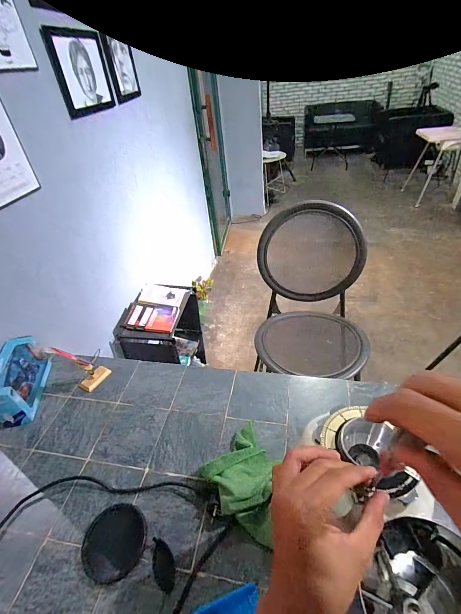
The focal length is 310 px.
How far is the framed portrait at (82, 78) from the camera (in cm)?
118.6
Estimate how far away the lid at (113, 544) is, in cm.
57.5
